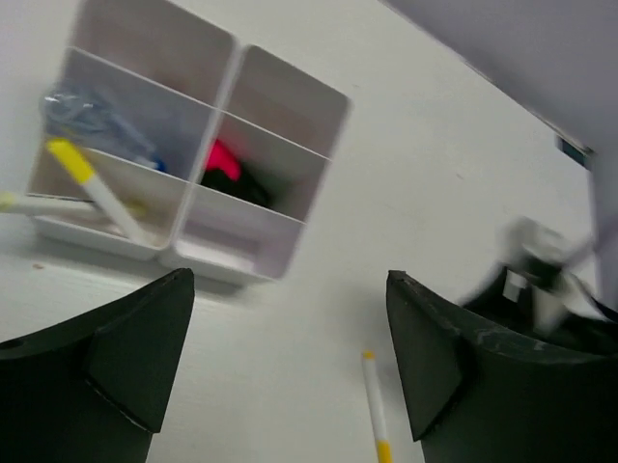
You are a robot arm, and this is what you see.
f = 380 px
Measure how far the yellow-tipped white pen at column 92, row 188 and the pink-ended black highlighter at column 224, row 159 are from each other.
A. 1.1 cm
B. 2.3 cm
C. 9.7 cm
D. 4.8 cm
C
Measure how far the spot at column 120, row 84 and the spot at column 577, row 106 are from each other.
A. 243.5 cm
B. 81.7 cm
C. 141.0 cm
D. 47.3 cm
B
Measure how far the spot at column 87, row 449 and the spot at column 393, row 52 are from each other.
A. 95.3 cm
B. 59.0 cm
B
